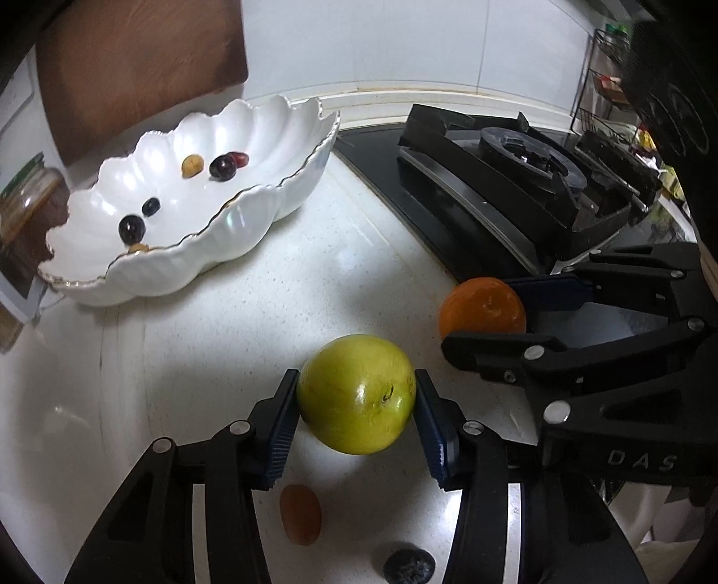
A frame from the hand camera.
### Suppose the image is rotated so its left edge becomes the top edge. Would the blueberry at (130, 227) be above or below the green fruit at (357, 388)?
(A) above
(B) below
A

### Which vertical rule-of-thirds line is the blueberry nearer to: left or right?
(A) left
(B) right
A

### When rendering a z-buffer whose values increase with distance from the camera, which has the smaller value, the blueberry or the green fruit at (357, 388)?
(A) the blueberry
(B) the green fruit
B

